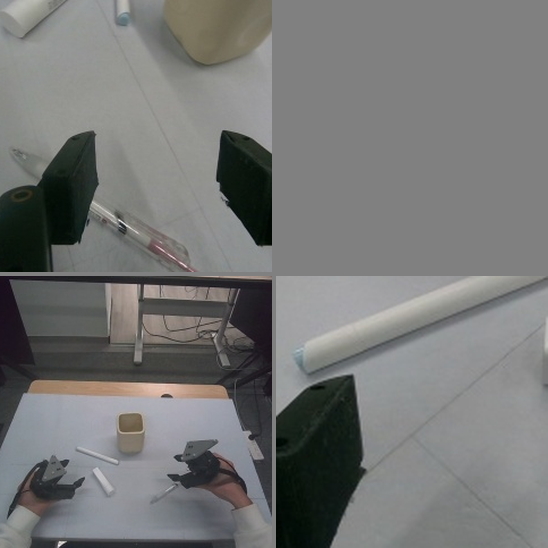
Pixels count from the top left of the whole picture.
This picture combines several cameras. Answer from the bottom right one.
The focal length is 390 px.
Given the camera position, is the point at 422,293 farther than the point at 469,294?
Yes

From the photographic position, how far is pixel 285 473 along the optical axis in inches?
2.99

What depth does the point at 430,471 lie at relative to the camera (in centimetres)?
14.0

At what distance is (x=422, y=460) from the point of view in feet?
0.471

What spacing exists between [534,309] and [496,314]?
1.7 cm

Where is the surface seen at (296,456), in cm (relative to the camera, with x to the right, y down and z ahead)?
(-2.1, 0.9, 7.7)

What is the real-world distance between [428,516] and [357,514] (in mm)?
25

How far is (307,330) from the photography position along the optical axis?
0.199 meters

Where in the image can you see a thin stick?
(446, 300)

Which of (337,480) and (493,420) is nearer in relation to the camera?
(337,480)

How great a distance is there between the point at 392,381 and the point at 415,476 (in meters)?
0.046

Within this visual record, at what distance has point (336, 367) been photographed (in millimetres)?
180

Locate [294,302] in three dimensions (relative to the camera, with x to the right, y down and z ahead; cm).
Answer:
(-5.9, -5.6, 21.4)

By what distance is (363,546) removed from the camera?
13.0 cm

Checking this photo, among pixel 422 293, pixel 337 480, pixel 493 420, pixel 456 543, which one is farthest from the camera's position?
pixel 422 293

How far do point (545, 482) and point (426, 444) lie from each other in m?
0.046

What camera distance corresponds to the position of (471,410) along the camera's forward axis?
0.151 m

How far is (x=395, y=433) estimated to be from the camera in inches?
6.01
